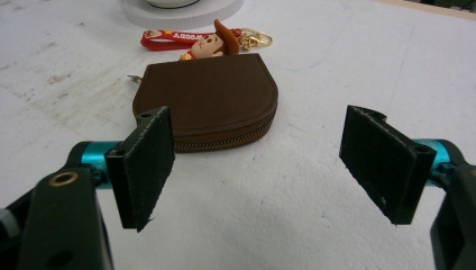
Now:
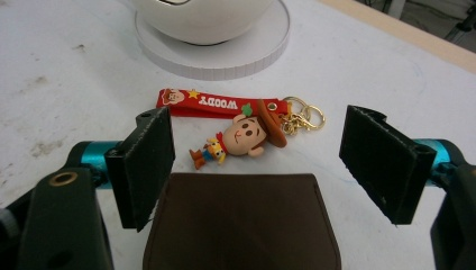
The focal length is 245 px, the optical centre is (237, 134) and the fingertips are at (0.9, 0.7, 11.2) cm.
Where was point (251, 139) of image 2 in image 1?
[211, 44]
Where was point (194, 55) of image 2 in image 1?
[170, 14]
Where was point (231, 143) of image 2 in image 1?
[197, 50]
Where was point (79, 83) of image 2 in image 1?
[81, 43]
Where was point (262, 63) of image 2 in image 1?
[221, 13]
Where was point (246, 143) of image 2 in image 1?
[208, 48]
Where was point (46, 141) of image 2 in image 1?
[59, 75]
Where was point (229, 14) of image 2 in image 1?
out of view
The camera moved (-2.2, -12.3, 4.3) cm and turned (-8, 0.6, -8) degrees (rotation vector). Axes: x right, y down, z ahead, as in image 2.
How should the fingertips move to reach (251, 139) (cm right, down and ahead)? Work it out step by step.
Match in image 1: (211, 44)
Lens distortion: small
Without the rotation = (211, 44) rotated by (8, -0.6, 8) degrees = (223, 0)
Disparity in y = 0 - 139 = -139 px
Pixels from centre = 0 - 134 = -134 px
Depth = (focal length * move down - pixels from centre * move ahead) / disparity = (245 * (-12.3) - (-134) * 4.3) / (-139) = (-3013.5 - (-576.2)) / (-139) = -2437.3 / (-139) = 17.5 cm
Right of the camera = (x - centre x) * depth / focal length = (251 - 237) * 17.5 / 245 = 1.0 cm
Down from the camera = (y - centre y) * depth / focal length = (139 - 134) * 17.5 / 245 = 0.4 cm
Offset = (right, down, depth) - fingertips = (1.0, 0.4, 17.5) - (0.9, 0.7, 11.2) = (0.1, -0.3, 6.3) cm
Between the fingers? no
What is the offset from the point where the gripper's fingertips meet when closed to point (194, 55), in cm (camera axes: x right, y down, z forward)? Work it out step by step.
Match in image 1: (170, 14)
Lens distortion: small
Without the rotation = (170, 14) rotated by (8, -0.6, 8) degrees = (183, -42)
Disparity in y = -42 - 55 = -97 px
Pixels from centre = -42 - 134 = -176 px
Depth = (focal length * move down - pixels from centre * move ahead) / disparity = (245 * (-12.3) - (-176) * 4.3) / (-97) = (-3013.5 - (-756.8)) / (-97) = -2256.7 / (-97) = 23.3 cm
Right of the camera = (x - centre x) * depth / focal length = (194 - 237) * 23.3 / 245 = -4.1 cm
Down from the camera = (y - centre y) * depth / focal length = (55 - 134) * 23.3 / 245 = -7.5 cm
Offset = (right, down, depth) - fingertips = (-4.1, -7.5, 23.3) - (0.9, 0.7, 11.2) = (-5.0, -8.2, 12.1) cm
Between the fingers? no
